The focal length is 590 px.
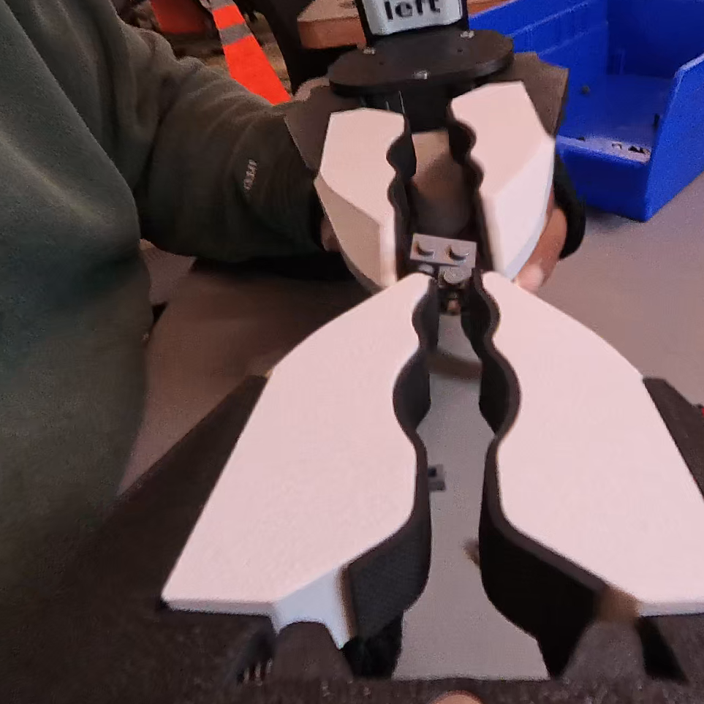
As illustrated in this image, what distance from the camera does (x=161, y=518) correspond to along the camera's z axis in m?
0.079

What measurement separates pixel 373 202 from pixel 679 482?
11.3cm

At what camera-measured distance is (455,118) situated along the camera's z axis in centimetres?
18.2

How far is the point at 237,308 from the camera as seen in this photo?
38.7 cm

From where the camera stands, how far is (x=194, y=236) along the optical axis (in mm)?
414

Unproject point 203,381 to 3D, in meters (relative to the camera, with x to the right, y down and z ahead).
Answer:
(-0.075, 0.014, 0.340)

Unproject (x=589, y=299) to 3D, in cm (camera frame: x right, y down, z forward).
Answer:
(13.9, -3.1, 31.8)

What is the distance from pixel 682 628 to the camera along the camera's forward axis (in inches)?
2.27

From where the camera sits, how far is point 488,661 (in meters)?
0.196

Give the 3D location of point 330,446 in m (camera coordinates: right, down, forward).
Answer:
(-0.002, 0.013, 0.086)

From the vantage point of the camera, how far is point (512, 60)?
0.692ft

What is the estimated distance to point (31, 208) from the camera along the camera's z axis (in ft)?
0.894

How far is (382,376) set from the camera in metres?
0.096
